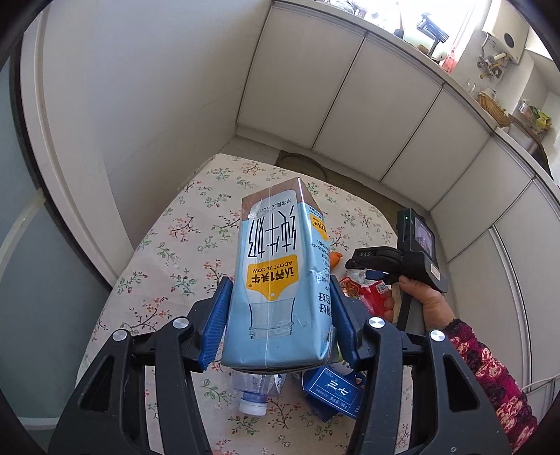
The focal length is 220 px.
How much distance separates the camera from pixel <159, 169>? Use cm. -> About 49 cm.
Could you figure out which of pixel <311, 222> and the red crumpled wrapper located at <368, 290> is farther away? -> The red crumpled wrapper located at <368, 290>.
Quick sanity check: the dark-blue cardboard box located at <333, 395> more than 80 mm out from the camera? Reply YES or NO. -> YES.
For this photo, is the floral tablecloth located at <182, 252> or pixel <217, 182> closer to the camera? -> The floral tablecloth located at <182, 252>.
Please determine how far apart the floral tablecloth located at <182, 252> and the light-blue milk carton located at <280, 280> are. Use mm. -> About 262 mm.
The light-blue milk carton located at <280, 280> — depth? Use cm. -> About 10 cm.
